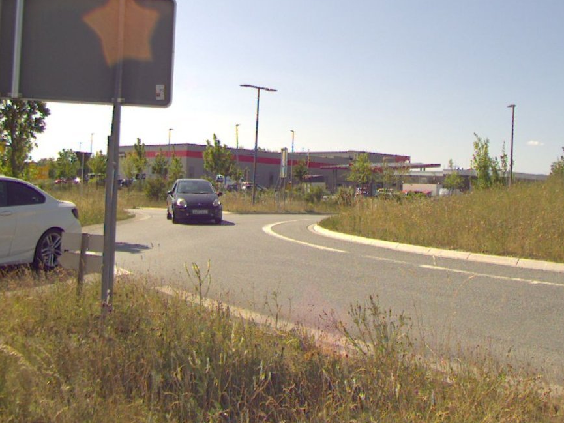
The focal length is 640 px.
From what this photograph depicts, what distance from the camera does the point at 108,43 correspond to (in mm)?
5173

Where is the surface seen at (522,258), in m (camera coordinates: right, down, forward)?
(4.14, 0.76, 11.48)

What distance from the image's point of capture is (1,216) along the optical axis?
8745 mm

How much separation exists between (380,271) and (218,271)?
2417 millimetres

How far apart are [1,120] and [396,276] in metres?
12.0

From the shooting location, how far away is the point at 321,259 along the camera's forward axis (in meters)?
11.0

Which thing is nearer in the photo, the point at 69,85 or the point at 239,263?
the point at 69,85

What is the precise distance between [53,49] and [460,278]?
21.1 feet

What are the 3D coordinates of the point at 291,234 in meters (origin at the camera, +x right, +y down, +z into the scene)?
(0.19, 0.52, 15.57)

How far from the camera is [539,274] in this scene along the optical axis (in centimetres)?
994

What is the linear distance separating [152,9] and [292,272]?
17.1ft

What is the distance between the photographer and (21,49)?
507 centimetres

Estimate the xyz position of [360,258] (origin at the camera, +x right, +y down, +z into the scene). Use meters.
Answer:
(1.33, 0.77, 11.33)

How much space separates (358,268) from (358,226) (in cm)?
676

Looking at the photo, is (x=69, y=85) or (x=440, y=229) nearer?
(x=69, y=85)

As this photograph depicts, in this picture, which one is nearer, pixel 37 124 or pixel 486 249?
pixel 486 249

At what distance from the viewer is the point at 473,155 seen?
56.9 m

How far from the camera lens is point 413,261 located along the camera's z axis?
11019 millimetres

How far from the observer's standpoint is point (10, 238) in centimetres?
896

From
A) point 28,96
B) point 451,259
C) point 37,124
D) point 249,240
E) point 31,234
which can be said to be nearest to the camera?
point 28,96

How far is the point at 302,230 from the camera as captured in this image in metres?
17.0

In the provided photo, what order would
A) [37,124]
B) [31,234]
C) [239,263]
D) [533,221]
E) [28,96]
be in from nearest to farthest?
[28,96] < [31,234] < [239,263] < [533,221] < [37,124]

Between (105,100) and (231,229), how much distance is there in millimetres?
11916
